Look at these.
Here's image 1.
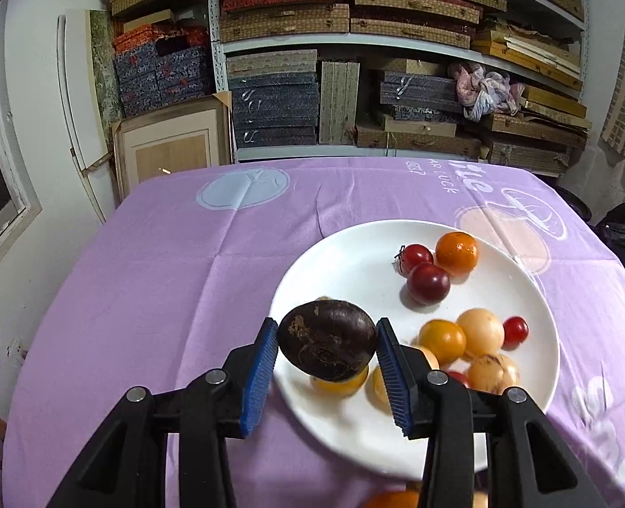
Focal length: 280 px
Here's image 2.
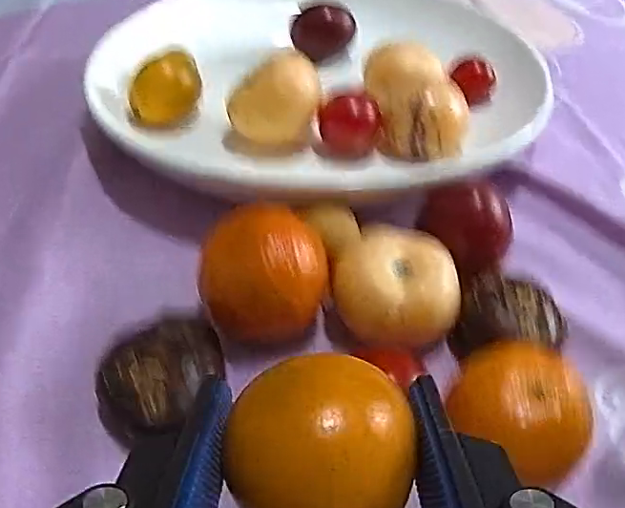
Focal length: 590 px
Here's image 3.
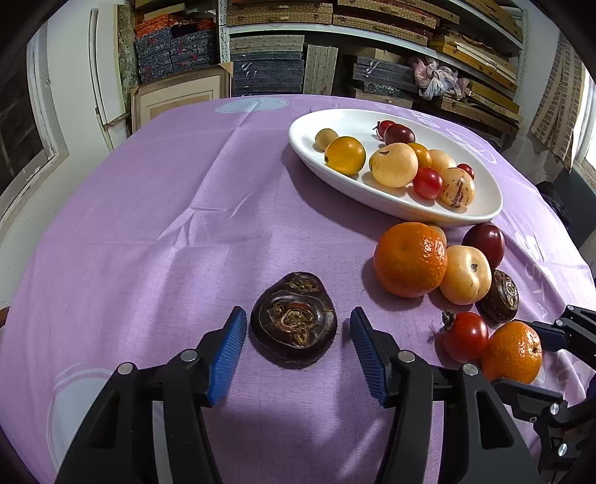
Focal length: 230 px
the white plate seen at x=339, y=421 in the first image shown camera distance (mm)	161
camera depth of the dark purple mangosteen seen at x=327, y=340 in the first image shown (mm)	110
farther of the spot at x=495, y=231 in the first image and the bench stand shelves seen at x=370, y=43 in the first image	bench stand shelves seen at x=370, y=43 in the first image
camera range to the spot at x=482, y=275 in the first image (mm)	254
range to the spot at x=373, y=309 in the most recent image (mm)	133
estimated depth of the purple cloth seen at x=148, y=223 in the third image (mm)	176
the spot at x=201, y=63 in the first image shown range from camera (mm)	968
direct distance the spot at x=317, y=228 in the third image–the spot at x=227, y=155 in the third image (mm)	161
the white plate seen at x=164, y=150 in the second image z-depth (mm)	230
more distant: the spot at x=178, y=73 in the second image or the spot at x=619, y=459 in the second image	spot at x=178, y=73 in the second image
